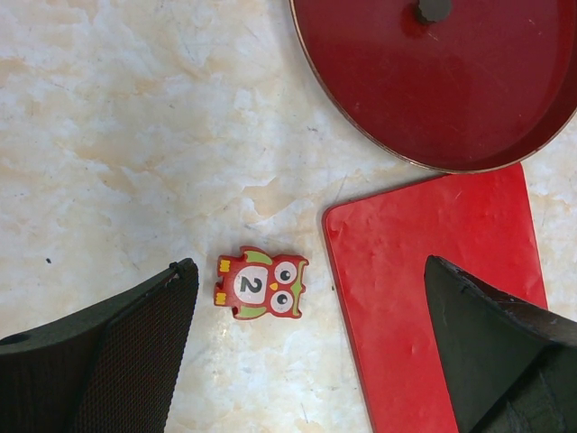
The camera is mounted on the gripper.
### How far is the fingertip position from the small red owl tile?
16.0 cm

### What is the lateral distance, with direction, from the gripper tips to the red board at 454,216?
right by 13.0 cm

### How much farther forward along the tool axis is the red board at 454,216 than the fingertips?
14.6 cm

